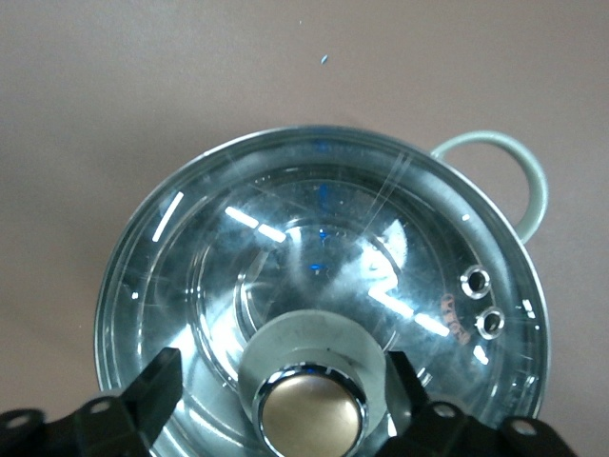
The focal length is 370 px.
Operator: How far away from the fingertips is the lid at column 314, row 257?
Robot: about 11.9 centimetres
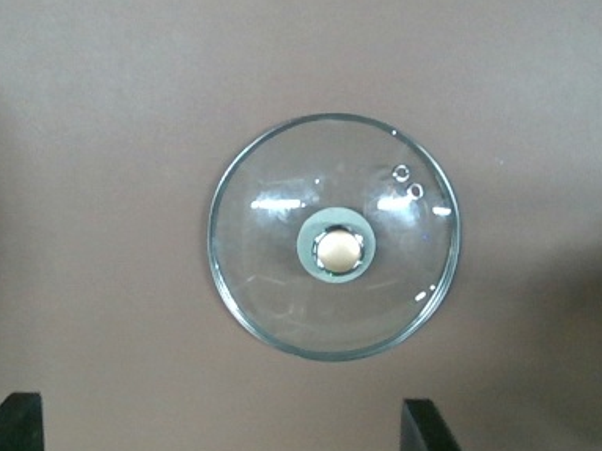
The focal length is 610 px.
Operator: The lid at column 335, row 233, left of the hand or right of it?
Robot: right
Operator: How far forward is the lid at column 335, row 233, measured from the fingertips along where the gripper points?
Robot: about 36.3 centimetres
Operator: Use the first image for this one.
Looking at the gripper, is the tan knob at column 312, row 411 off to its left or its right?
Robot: right
